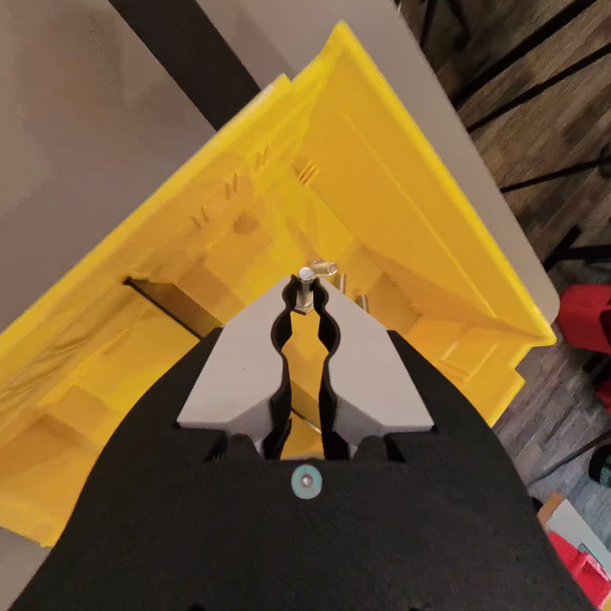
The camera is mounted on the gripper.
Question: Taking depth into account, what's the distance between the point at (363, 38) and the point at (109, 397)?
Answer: 34.8cm

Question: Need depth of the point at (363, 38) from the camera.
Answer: 21.3cm

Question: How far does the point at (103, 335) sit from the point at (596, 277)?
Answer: 305.2cm

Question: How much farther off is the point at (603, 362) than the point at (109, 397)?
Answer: 197.1cm

